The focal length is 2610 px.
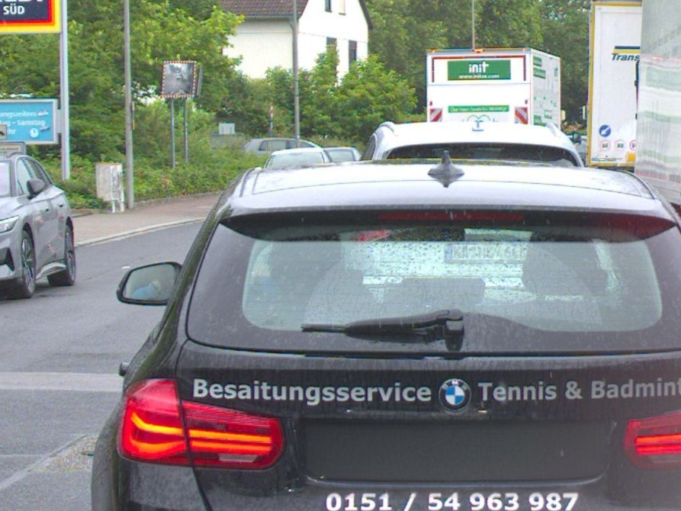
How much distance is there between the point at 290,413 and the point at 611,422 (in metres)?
0.71

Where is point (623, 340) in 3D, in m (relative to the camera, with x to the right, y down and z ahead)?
(0.71, 0.21, 6.54)

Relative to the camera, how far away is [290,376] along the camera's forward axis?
5.84 m

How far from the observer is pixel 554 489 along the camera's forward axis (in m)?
5.91

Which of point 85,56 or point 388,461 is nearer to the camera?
point 388,461

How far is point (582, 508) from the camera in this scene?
5.80 meters

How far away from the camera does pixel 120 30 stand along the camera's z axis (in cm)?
6577

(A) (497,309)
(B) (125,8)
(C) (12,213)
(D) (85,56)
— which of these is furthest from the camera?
(B) (125,8)

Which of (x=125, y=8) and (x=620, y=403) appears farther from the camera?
(x=125, y=8)

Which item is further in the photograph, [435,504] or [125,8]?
[125,8]

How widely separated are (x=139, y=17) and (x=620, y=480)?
62.3 m

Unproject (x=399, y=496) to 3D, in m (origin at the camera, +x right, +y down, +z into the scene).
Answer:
(0.13, 0.54, 5.91)

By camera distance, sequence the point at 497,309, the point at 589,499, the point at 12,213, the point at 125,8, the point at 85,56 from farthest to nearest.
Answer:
the point at 125,8
the point at 85,56
the point at 12,213
the point at 497,309
the point at 589,499

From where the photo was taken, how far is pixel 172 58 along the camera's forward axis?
216 feet

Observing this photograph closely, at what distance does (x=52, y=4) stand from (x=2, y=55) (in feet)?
29.7

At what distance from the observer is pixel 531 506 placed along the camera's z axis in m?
5.92

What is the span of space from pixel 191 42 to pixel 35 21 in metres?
11.1

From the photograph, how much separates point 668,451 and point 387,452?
0.63m

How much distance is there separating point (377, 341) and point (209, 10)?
63.2 metres

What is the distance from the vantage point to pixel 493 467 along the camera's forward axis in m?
5.91

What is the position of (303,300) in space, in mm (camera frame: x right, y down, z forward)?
(-90, 111, 6439)

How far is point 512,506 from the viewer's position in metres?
5.92

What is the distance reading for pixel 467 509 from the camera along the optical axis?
5807 millimetres
